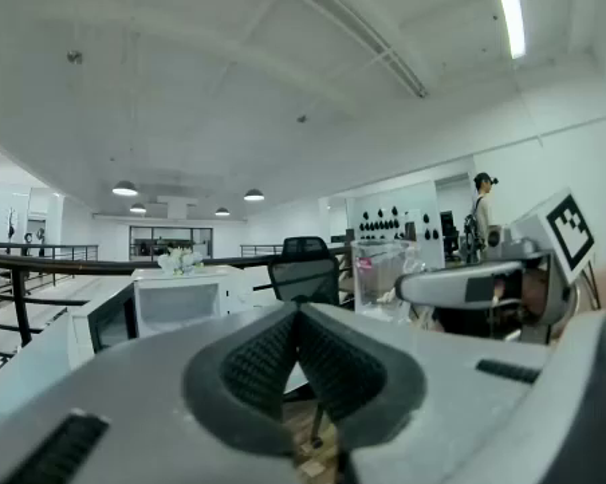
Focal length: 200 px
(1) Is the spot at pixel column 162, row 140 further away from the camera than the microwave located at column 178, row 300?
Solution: Yes.
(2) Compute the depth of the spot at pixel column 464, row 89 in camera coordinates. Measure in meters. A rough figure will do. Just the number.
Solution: 2.1
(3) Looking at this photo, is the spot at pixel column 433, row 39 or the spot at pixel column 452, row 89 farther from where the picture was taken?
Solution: spot at pixel column 452, row 89
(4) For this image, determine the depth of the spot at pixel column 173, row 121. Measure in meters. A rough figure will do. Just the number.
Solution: 3.1
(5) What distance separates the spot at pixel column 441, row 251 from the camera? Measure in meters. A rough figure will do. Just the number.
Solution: 4.6
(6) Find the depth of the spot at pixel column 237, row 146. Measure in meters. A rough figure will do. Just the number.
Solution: 4.4
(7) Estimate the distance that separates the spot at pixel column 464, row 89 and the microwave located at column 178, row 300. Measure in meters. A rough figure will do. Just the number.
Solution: 4.4
